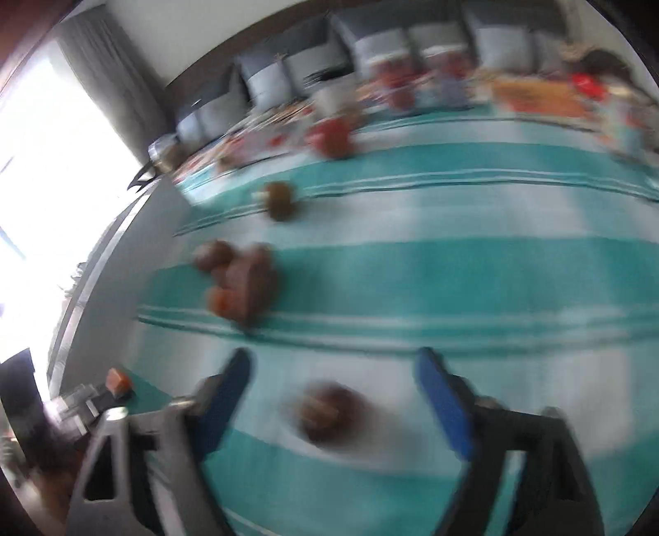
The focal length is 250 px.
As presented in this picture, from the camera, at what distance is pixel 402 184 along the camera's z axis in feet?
0.793

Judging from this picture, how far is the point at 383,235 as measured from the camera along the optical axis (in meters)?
0.212

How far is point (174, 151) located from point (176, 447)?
1.675 m

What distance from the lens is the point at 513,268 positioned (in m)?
0.151

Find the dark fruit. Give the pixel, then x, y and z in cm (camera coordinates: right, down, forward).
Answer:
(330, 410), at (-0.2, 6.9, 12.6)

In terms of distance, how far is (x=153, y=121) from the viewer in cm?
115.9

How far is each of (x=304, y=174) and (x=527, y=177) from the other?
0.919ft

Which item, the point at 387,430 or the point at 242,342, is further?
the point at 242,342

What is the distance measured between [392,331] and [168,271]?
34.0cm

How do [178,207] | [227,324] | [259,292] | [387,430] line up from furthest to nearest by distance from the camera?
1. [178,207]
2. [227,324]
3. [259,292]
4. [387,430]

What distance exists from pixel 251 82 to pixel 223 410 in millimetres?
1435

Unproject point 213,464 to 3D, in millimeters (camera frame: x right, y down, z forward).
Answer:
(-94, 140, 145)

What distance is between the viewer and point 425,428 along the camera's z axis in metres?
0.121

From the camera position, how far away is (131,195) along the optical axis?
1215 millimetres

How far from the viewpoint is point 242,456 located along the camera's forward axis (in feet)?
0.470

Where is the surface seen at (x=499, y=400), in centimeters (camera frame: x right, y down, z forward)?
(9.5, 6.7, 11.2)

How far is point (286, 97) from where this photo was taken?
0.950 meters

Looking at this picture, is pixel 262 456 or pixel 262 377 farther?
pixel 262 377
